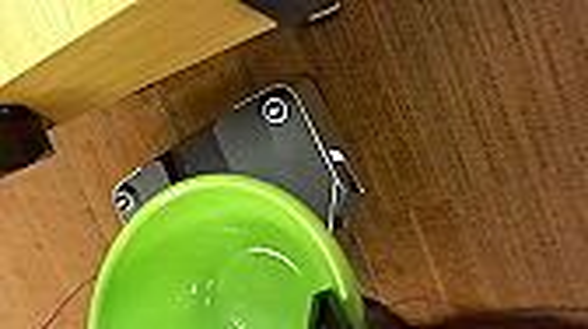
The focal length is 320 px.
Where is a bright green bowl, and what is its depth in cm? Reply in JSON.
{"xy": [222, 257], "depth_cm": 17.8}
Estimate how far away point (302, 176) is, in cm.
68.8
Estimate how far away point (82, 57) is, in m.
0.229
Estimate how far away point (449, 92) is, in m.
0.822
